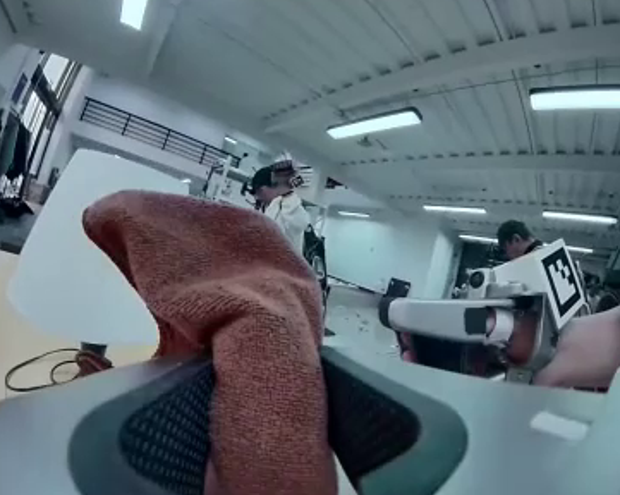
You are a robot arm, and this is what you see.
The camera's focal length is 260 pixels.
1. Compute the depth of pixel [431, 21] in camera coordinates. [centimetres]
It's about 147 cm away.
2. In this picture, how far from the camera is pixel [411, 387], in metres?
It's about 0.08 m away.
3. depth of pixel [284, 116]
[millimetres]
Its depth is about 3411 mm.
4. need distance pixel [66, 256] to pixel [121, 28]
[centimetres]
Straight line: 334 cm.
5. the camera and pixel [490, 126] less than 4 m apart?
Yes
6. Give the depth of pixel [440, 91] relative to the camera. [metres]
Close to 2.25 m.
